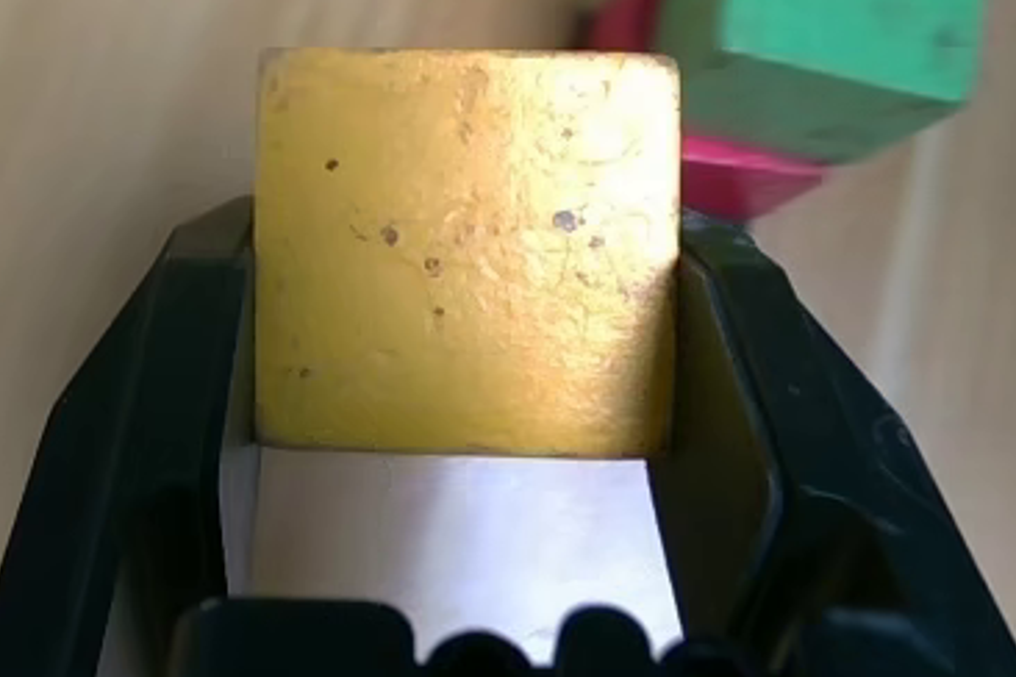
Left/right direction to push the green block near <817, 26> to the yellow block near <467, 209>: left.
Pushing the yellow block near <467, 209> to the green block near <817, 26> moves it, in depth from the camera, farther
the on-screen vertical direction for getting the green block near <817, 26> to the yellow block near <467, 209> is down
